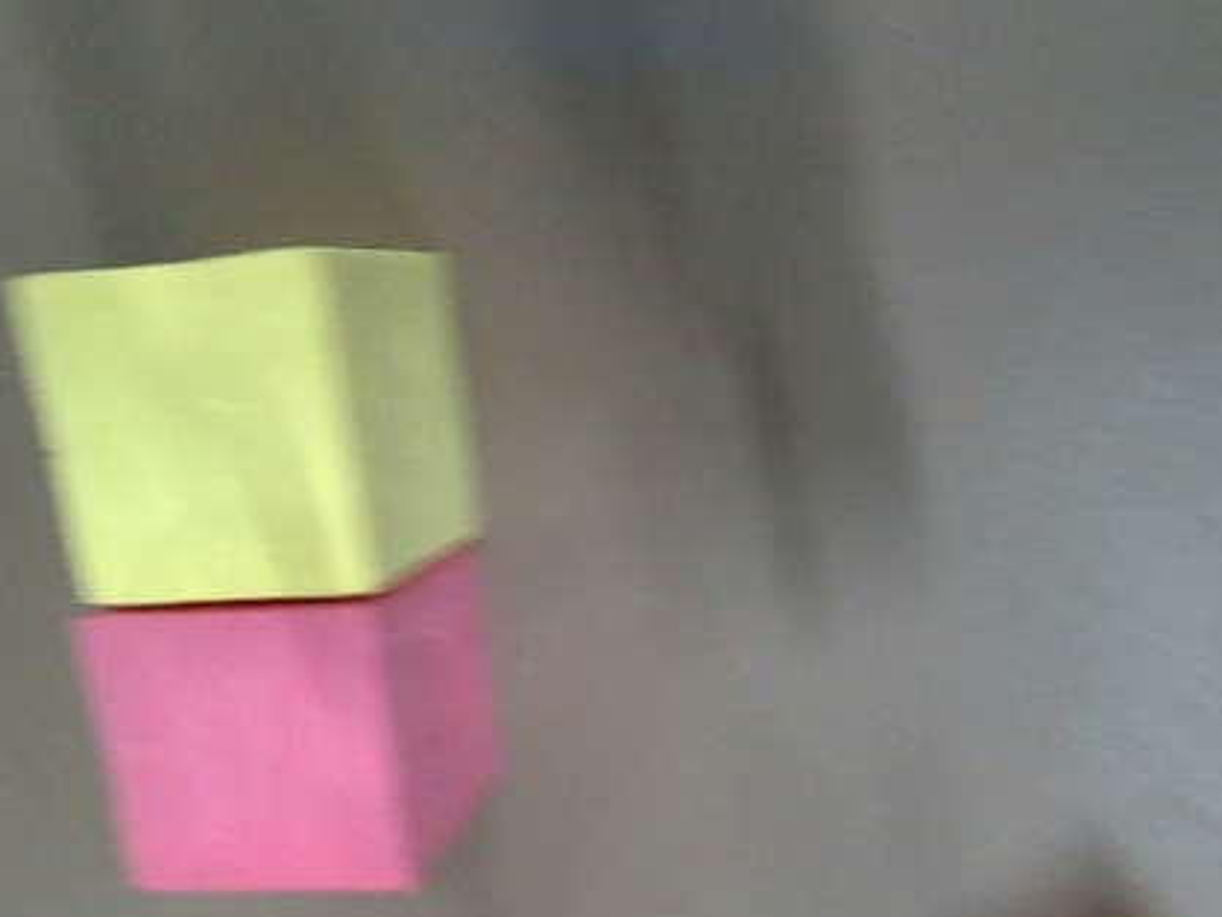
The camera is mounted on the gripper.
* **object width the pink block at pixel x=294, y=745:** 8 centimetres
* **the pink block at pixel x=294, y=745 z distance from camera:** 22 centimetres
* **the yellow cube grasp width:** 8 centimetres
